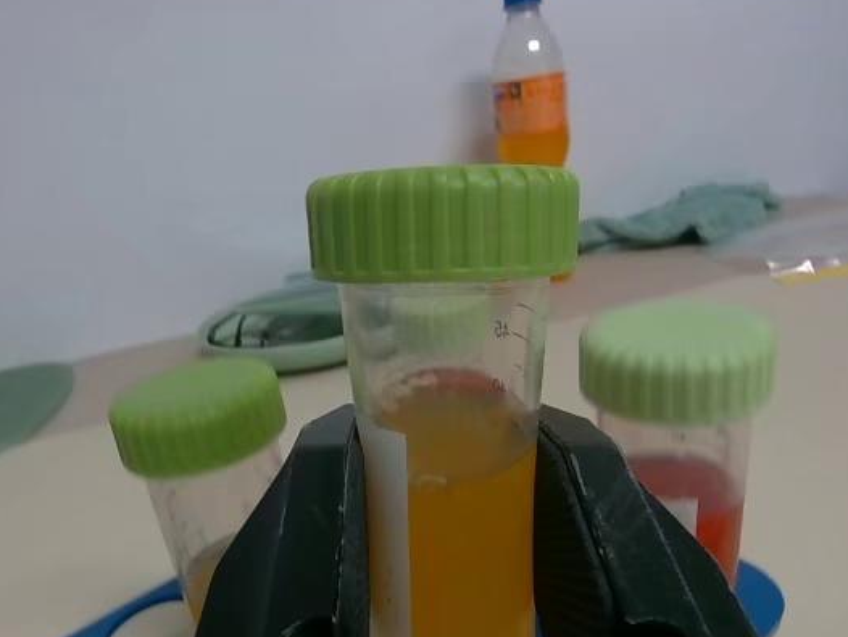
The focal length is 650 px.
Query: gripper aperture needed for the green cap at 455,221?
Result: 0.012m
Query: How far away from the viewer does the green cap at 455,221 sit?
Result: 0.069m
Query: The green cap at 455,221 — real length?
Result: 0.032m
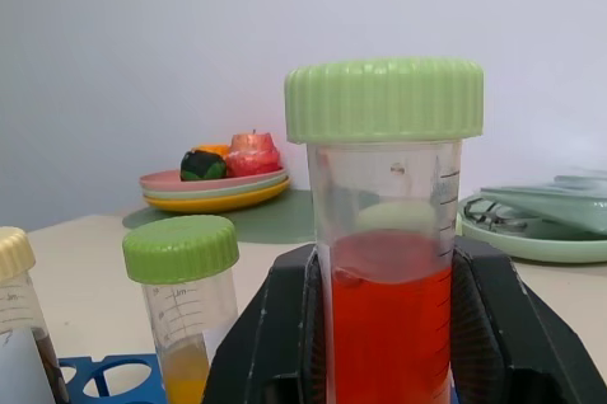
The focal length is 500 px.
Query: How far away from the viewer does the green cap at 387,98 sit?
Result: 0.068m
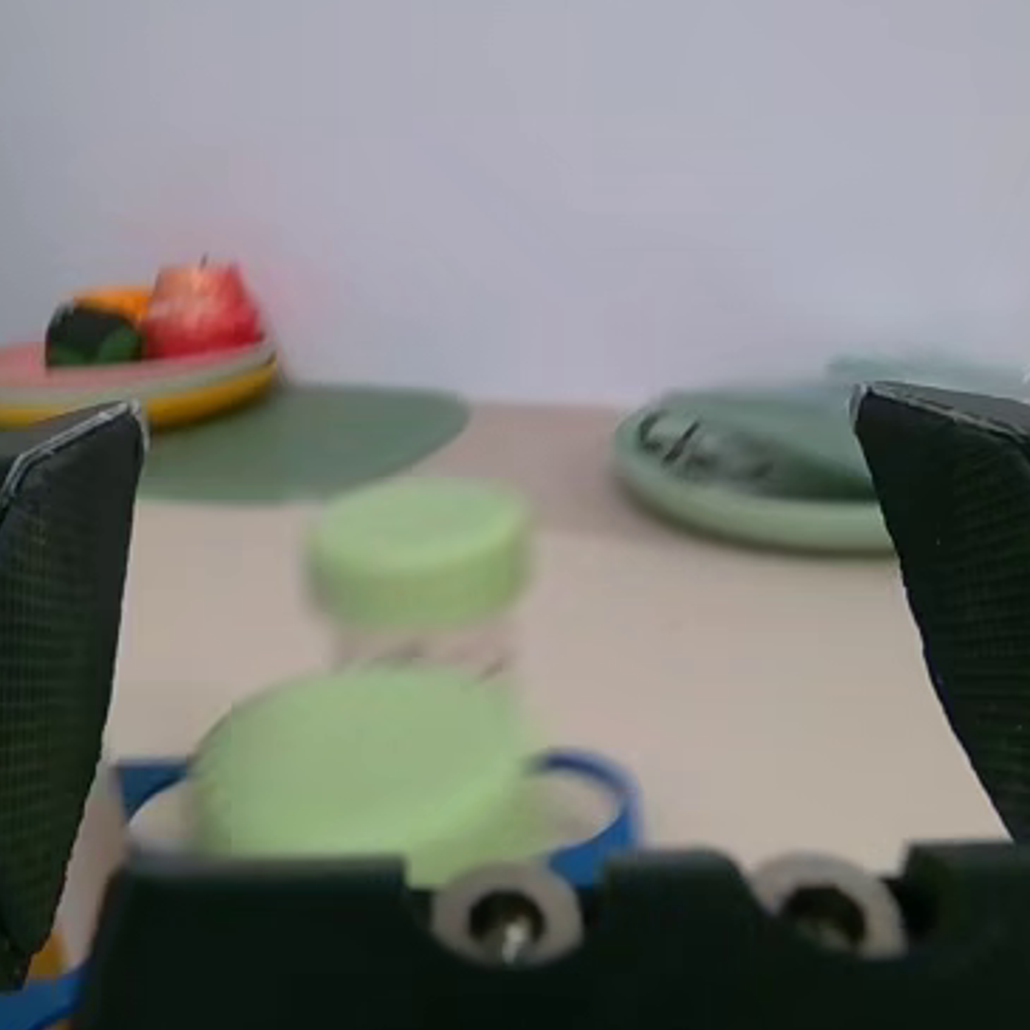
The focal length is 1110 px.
Query: How far away from the viewer does the green cap at 407,551 sit?
Result: 0.160m
